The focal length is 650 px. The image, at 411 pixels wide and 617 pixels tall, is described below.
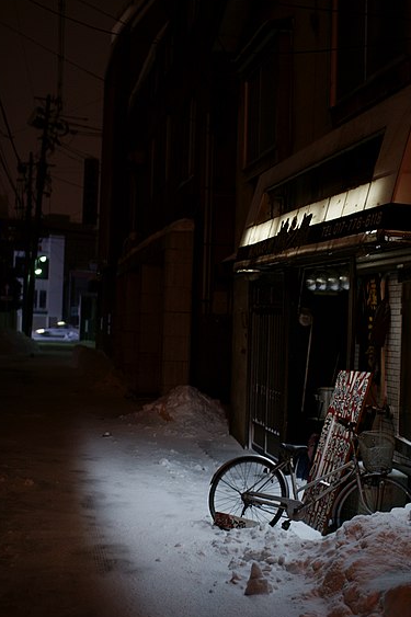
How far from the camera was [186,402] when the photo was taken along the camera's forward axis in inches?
565

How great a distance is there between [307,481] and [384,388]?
5.80 feet

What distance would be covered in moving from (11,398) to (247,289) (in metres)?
9.48

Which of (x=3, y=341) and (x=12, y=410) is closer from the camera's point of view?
(x=12, y=410)

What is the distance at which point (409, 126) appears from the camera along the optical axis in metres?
6.71

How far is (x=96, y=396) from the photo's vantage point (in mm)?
19502

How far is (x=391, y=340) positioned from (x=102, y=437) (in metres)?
6.42

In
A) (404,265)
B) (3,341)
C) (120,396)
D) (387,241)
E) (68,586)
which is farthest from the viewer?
(3,341)

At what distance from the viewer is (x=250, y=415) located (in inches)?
468

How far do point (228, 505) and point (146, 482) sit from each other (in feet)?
6.64

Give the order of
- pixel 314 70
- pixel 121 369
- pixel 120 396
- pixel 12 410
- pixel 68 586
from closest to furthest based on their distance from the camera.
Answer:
pixel 68 586 < pixel 314 70 < pixel 12 410 < pixel 120 396 < pixel 121 369

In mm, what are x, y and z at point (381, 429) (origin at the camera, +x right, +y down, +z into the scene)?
(2309, 1578, 8463)

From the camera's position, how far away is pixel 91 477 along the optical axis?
937 centimetres

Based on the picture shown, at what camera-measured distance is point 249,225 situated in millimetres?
11302

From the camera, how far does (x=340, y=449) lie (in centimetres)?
692

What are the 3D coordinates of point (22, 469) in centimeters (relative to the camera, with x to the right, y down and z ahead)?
(-270, 237, 955)

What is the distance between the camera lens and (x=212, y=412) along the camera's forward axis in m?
14.5

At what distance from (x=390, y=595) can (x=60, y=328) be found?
74.8 metres

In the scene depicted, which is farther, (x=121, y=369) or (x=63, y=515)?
(x=121, y=369)

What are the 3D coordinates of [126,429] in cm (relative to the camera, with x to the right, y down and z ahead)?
(-166, 254, 1365)

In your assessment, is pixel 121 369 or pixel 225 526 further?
pixel 121 369

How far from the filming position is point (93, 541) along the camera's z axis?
6484 millimetres

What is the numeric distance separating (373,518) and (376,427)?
304 centimetres
